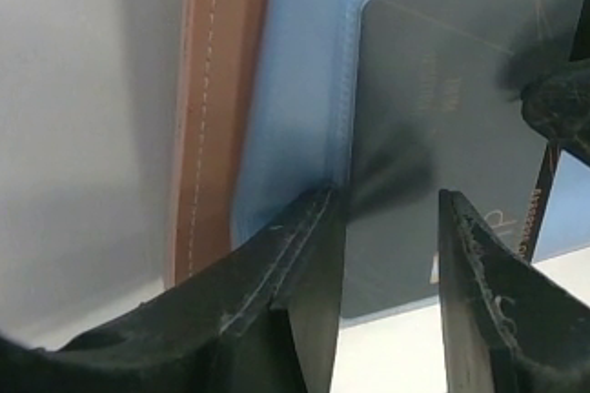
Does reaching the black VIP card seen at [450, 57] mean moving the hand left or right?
right
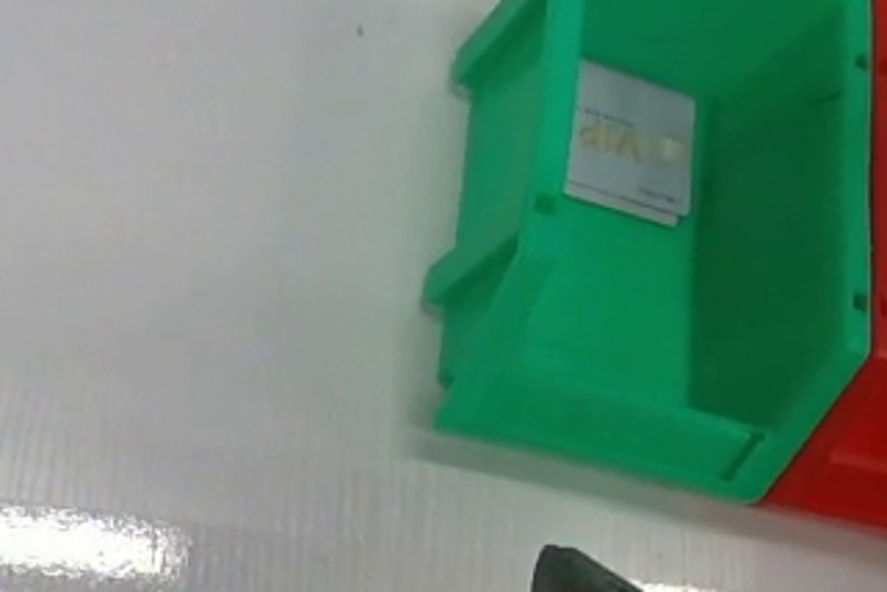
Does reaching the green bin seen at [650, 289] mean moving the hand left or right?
right
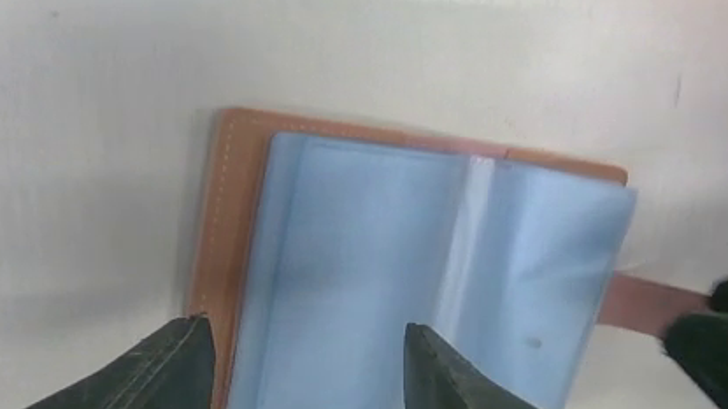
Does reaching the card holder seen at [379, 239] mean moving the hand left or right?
right
